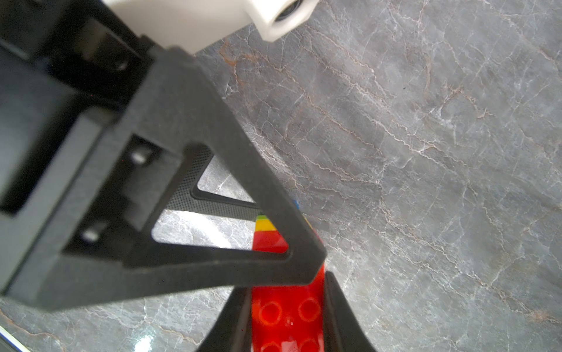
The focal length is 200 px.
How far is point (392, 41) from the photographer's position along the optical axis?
0.161 meters

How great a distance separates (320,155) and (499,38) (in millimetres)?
174

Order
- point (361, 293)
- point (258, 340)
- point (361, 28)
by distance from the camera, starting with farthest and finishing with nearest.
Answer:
point (361, 293) → point (361, 28) → point (258, 340)

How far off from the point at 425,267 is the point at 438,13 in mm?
203

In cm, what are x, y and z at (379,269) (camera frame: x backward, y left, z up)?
(-17.9, -8.4, -8.3)

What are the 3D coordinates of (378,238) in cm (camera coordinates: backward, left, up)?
(-17.6, -8.2, -5.6)

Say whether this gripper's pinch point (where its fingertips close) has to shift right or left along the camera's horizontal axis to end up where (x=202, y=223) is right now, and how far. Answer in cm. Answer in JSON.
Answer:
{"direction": "left", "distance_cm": 7.1}

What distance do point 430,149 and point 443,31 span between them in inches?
3.53

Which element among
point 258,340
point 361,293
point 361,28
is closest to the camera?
point 258,340

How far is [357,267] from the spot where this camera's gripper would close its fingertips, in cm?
10.9

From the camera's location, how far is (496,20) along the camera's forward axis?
0.533 feet

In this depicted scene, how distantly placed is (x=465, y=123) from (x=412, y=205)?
3.10 inches

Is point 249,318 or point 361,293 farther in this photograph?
point 361,293

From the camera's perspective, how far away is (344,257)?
176 mm

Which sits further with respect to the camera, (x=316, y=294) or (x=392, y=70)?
(x=392, y=70)

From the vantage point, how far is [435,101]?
167 mm

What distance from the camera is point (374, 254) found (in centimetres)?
17.7

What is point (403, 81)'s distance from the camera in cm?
16.4

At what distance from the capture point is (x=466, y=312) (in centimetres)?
18.7

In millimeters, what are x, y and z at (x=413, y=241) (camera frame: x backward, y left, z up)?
(-178, -114, -60)

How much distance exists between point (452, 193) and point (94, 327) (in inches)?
13.17

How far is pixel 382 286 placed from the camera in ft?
0.593

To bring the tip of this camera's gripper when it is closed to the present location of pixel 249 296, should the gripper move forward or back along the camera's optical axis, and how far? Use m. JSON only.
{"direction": "back", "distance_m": 0.021}

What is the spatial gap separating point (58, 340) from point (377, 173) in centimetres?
31.0

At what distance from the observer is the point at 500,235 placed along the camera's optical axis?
0.181m

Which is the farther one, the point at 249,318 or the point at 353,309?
the point at 353,309

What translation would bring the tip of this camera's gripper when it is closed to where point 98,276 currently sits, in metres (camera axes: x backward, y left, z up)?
(0.045, 0.049, 0.025)
